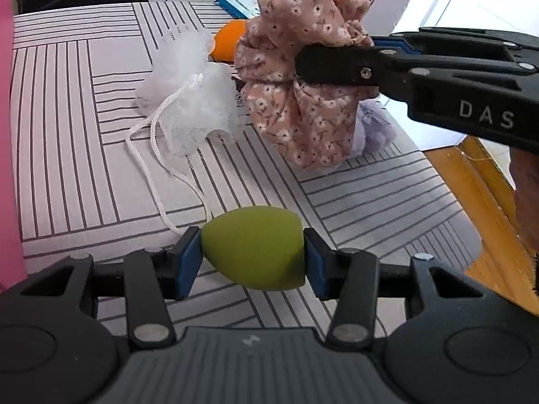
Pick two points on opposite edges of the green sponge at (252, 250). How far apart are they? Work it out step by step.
True size ~ 3.6 cm
Opposite edges: (250, 207), (254, 289)
Size in the image = sqrt((254 - 250)**2 + (289 - 207)**2) = 82 px
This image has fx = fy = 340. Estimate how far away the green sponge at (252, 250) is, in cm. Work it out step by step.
Depth = focal length * true size / size in the image = 340 * 3.6 / 82 = 14.9 cm
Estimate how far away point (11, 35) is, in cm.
23.9
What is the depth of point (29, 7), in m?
0.621
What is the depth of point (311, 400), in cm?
4.1
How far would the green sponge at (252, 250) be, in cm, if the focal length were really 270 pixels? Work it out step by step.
Depth = focal length * true size / size in the image = 270 * 3.6 / 82 = 11.9 cm
